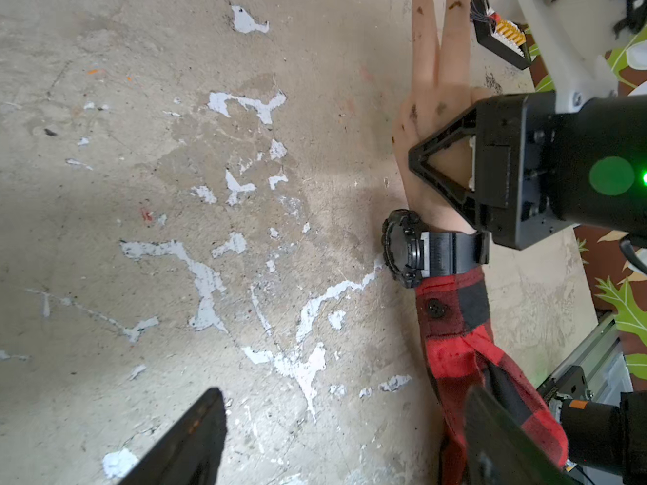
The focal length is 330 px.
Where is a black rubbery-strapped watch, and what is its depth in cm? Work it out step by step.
Pixel: (422, 253)
Endpoints: (382, 241), (472, 268)
Size in the image = sqrt((472 - 382)^2 + (268 - 241)^2) = 94 px
Real size ≈ 6.9 cm
Distance = focal length * real size / size in the image = 330 * 6.9 / 94 = 24.2 cm
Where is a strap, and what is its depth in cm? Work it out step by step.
Pixel: (458, 253)
Endpoints: (458, 233), (458, 273)
Size in the image = 273 - 233 = 40 px
Real size ≈ 2.7 cm
Distance = focal length * real size / size in the image = 330 * 2.7 / 40 = 22.3 cm
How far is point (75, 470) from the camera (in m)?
0.151
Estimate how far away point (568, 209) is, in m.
0.154
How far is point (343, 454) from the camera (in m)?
0.233
